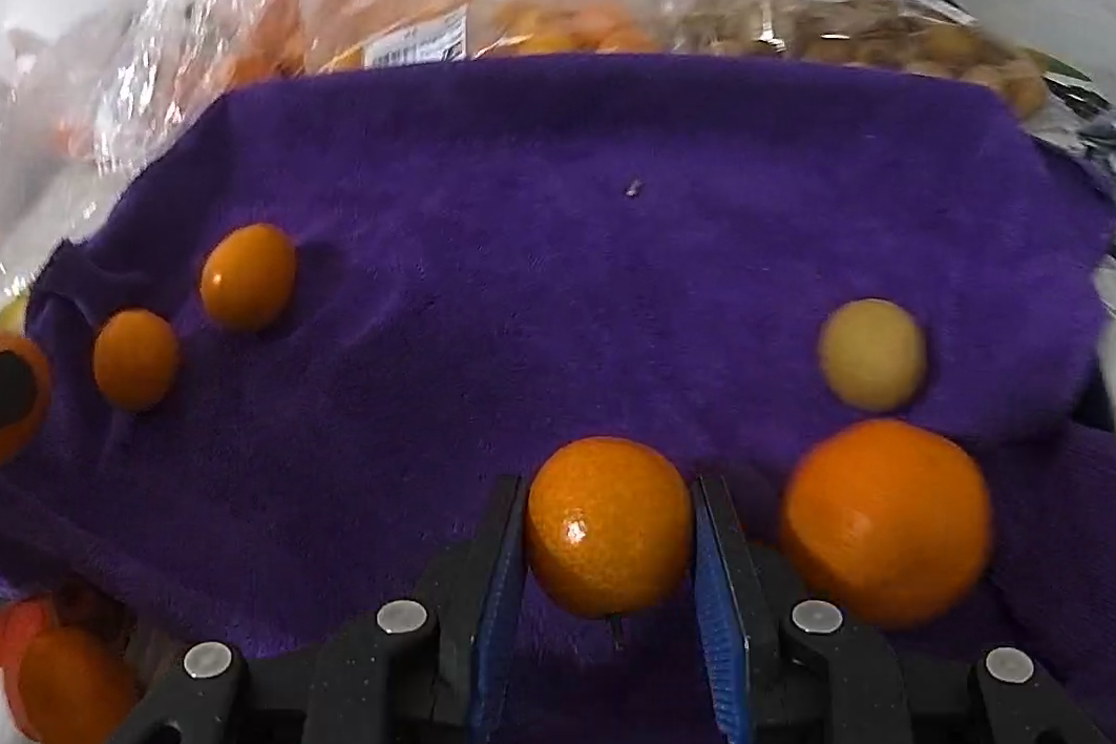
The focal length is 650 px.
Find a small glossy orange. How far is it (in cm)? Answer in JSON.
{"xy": [609, 531], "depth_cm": 10.2}
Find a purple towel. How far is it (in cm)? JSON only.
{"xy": [596, 247], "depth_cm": 19.9}
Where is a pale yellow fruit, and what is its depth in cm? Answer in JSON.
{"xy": [871, 352], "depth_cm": 14.1}
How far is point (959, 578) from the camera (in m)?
0.100
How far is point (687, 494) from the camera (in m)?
0.113
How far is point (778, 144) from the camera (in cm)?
20.8
